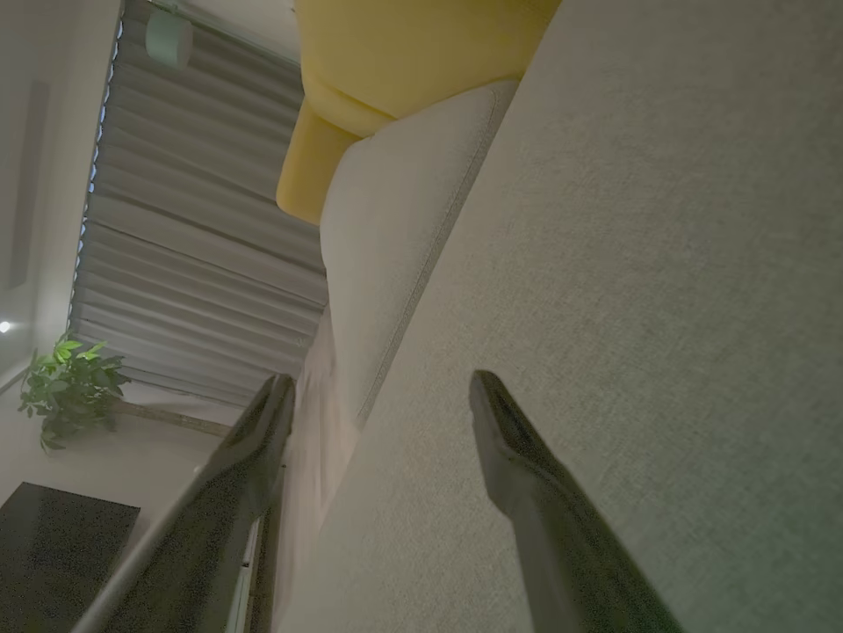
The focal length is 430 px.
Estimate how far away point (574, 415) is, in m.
0.186
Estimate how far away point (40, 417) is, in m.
3.069
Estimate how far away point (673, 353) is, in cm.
15.3
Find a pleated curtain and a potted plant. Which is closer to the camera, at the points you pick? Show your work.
Pleated curtain: pixel (182, 246), depth ≈ 358.4 cm
Potted plant: pixel (68, 387), depth ≈ 301.8 cm
Compare the depths: 301.8 < 358.4
Closer: potted plant
